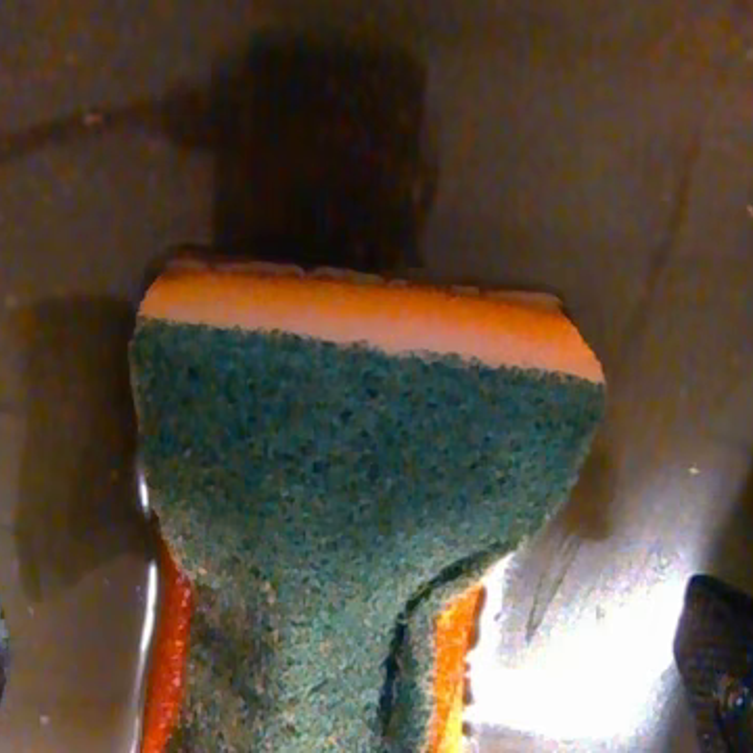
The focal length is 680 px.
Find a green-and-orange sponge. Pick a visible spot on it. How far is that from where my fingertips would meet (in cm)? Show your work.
Where the fingertips would meet: at (340, 619), depth ~ 9.5 cm
Green-and-orange sponge: at (367, 482), depth ~ 7.9 cm
Ahead = object depth - fingertip depth = 7.9 - 9.5 = -1.6 cm
Right of the fingertips ~ 0.3 cm
Down from the fingertips ~ -2.2 cm
Distance = sqrt(ahead**2 + right**2 + down**2) = sqrt((-1.6)**2 + 0.3**2 + (-2.2)**2) = 2.7 cm
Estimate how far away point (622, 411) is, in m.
0.103
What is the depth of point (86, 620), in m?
0.111
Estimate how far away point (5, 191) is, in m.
0.089
